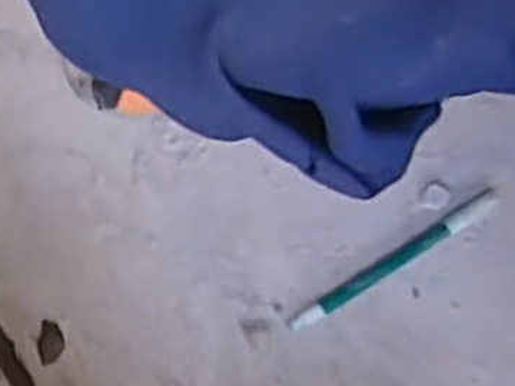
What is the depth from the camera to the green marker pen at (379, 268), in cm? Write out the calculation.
Opposite edges: (291, 329), (493, 192)
Physical size parallel to the image plane: about 14.9 cm
Size in the image = sqrt((493 - 291)^2 + (329 - 192)^2) = 244 px
Focal length: about 1060 px
Depth = focal length * physical size / size in the image = 1060 * 14.9 / 244 = 64.7 cm
